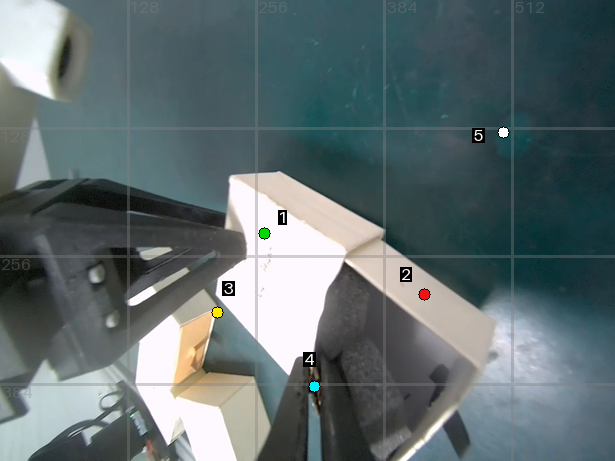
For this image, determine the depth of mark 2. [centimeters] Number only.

10.3

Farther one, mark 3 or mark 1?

mark 3

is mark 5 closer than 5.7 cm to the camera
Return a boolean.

False

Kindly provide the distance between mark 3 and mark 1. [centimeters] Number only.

14.0

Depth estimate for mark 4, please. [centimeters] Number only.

7.9

